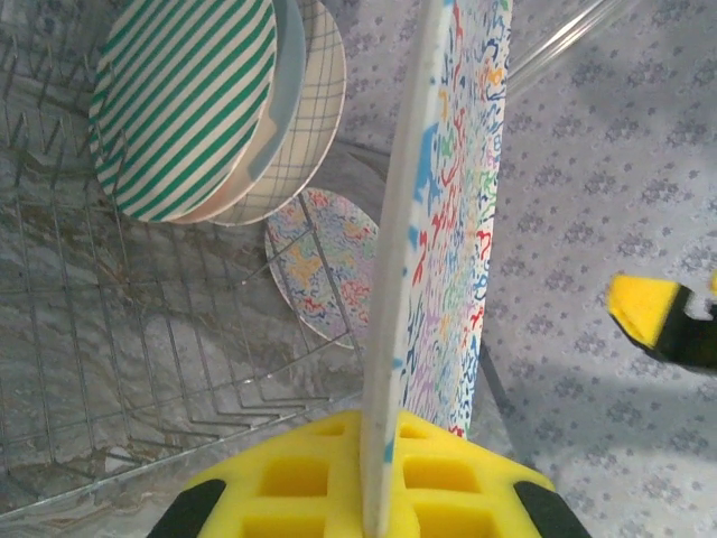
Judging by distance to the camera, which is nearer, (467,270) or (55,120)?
(467,270)

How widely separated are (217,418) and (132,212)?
0.212 meters

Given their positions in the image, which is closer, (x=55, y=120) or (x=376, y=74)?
(x=55, y=120)

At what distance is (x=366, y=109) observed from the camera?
2.514ft

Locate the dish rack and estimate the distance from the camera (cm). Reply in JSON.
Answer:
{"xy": [124, 336], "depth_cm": 39.8}

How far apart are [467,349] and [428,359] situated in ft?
0.418

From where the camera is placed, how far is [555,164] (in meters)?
0.762

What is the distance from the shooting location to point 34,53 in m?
0.464

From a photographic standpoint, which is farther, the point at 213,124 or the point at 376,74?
the point at 376,74

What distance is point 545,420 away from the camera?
2.538 ft

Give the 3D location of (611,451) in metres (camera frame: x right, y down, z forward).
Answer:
(0.397, 0.292, 0.699)

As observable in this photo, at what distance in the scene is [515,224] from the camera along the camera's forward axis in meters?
0.813

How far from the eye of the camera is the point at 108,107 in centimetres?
44.7

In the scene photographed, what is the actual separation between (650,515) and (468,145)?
76.6 cm

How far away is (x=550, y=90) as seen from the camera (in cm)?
76.5

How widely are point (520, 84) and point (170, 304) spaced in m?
0.703

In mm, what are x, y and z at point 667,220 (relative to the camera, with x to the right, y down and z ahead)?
(452, -74, 649)

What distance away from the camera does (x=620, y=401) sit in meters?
0.692
